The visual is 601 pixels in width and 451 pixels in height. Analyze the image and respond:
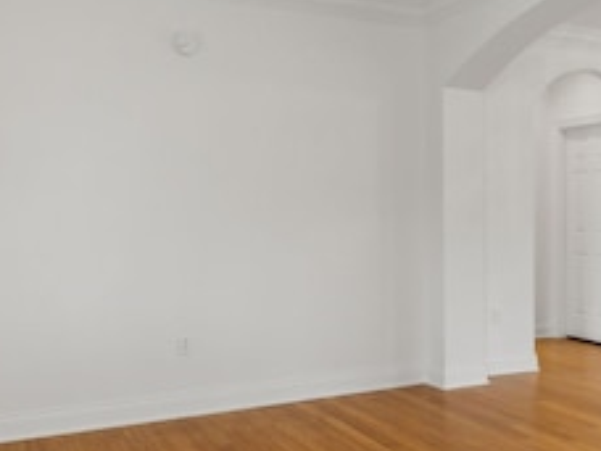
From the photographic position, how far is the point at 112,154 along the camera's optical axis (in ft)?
15.1

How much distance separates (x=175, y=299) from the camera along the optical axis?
15.6 feet

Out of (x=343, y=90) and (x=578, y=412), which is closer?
(x=578, y=412)

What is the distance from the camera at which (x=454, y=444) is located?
3.94 m

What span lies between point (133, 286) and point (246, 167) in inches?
40.7

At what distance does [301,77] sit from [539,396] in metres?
2.71

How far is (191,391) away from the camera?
4795mm

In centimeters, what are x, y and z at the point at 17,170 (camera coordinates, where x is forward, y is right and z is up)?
(442, -156, 31)

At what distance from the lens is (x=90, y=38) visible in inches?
180

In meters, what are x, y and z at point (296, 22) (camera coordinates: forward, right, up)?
(5.07, 0.00, 1.38)

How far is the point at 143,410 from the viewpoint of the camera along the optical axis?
4674mm

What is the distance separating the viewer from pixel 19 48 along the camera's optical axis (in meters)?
4.43

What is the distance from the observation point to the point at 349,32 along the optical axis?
5.23 metres

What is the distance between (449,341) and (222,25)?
2.67 meters

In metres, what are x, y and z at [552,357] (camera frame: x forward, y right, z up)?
(6.16, 2.20, -1.15)

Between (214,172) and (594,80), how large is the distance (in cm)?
387

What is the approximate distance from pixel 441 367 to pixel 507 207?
1371 mm

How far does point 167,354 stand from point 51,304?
2.44ft

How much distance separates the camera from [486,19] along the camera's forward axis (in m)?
4.66
